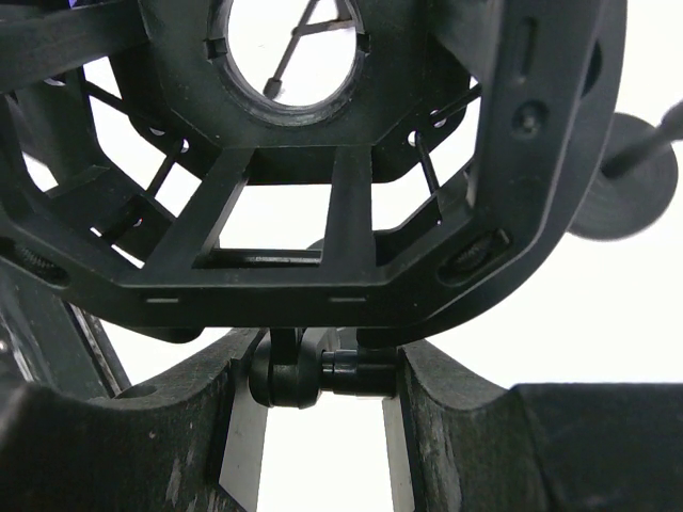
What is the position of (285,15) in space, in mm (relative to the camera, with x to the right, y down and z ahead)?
(-60, -245, 419)

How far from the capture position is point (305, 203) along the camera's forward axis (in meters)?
0.394

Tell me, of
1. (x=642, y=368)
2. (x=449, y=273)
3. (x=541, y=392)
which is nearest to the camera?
(x=541, y=392)

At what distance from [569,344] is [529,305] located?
0.044 meters

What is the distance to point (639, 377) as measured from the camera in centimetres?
33.6

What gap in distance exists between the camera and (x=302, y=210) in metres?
0.393

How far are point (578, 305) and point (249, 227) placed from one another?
300 mm

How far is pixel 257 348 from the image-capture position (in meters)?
0.103

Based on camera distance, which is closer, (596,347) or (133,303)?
(133,303)

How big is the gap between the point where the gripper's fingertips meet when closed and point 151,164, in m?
0.353

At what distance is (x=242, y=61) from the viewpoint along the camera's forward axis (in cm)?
42.1

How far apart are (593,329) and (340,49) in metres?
0.342

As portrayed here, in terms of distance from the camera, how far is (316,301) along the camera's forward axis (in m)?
0.066

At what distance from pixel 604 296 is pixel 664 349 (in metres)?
0.061

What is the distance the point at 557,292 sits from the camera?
0.353 meters

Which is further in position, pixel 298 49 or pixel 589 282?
pixel 298 49

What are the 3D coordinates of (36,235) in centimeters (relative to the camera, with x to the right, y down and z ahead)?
(-4.8, -0.4, 6.5)

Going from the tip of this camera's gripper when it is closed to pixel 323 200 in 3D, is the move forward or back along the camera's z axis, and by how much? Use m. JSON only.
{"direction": "forward", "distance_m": 0.241}

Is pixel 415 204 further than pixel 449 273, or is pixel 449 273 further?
pixel 415 204

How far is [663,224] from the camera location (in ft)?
1.136

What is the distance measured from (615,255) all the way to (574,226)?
42 mm

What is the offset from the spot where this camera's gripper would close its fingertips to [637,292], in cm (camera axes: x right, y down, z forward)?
(24.9, 0.9, 19.4)

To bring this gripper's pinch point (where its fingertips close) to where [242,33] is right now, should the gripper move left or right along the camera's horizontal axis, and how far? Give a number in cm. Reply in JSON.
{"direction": "left", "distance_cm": 9.8}

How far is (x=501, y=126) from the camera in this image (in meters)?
0.048

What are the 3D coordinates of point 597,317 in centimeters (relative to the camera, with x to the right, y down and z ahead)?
(21.1, 4.9, 34.6)

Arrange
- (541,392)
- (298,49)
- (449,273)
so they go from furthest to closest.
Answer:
(298,49) > (449,273) > (541,392)

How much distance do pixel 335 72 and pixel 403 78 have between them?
1.111ft
